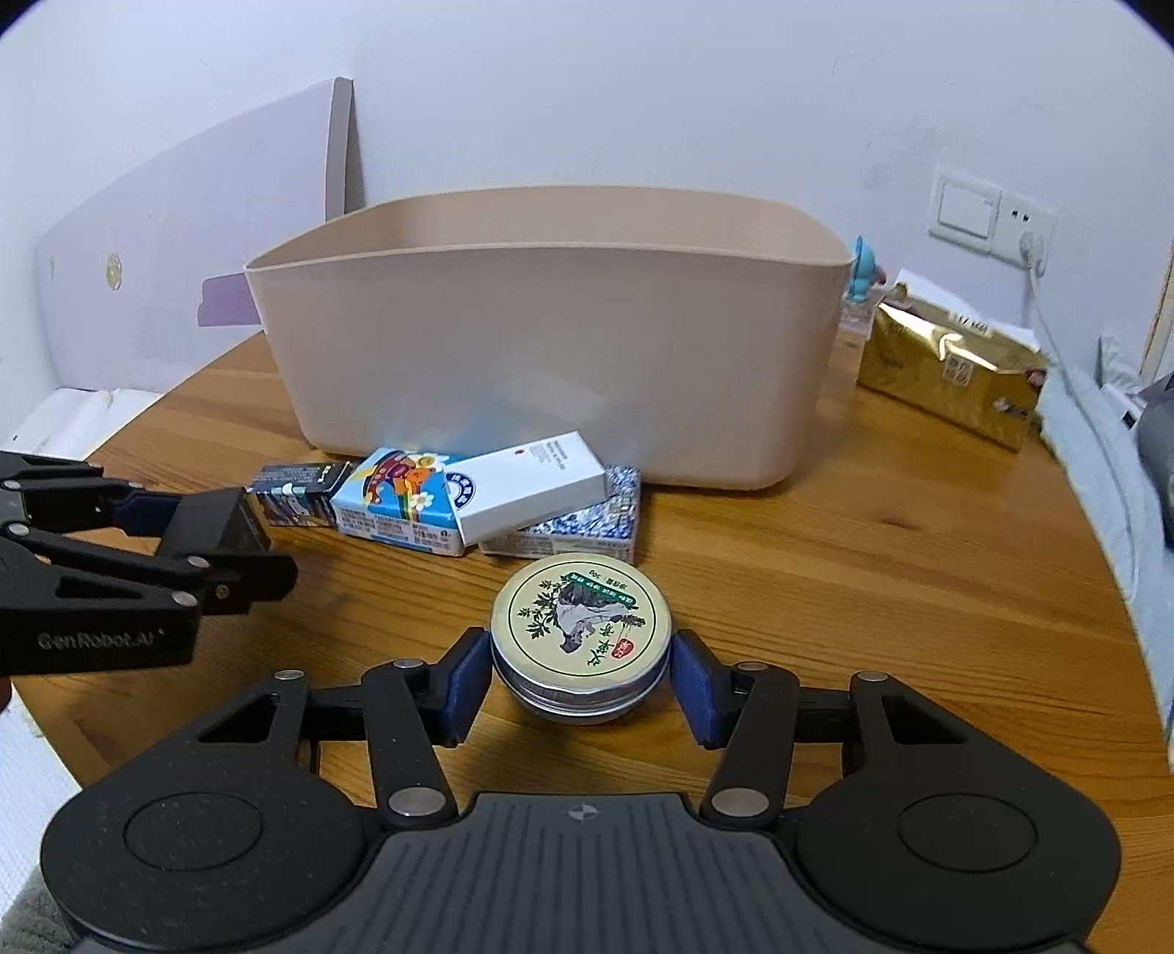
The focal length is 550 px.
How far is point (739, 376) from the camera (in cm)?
20.3
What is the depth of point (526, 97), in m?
0.54
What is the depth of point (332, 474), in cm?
23.8
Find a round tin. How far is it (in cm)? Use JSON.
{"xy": [580, 627], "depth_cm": 13.6}
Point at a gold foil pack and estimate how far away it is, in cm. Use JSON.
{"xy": [927, 356], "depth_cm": 30.1}
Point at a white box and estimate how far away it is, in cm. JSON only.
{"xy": [523, 485], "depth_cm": 20.6}
